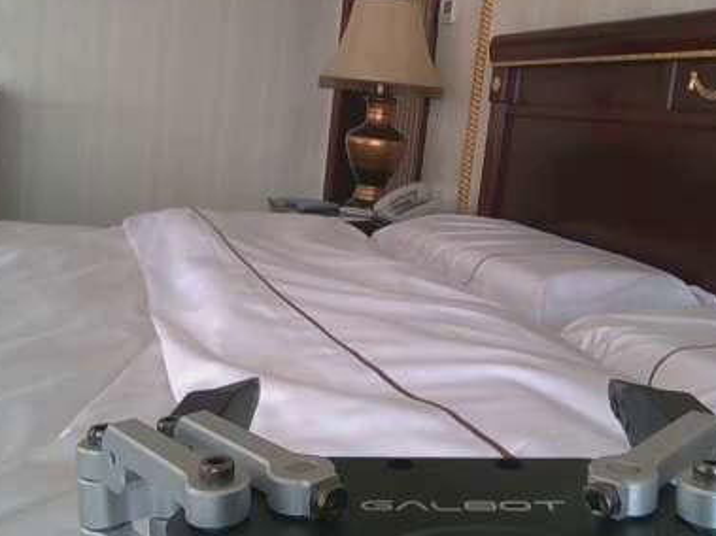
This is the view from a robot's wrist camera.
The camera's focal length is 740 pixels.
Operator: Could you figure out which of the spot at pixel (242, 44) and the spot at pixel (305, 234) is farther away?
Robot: The spot at pixel (242, 44)
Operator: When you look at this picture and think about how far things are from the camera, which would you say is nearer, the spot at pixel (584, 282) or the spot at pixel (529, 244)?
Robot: The spot at pixel (584, 282)
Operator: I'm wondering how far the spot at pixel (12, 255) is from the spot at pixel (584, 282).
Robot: 1.0 m
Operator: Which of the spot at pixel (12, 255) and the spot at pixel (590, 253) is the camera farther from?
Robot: The spot at pixel (590, 253)
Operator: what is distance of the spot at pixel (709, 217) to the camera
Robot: 1.3 m
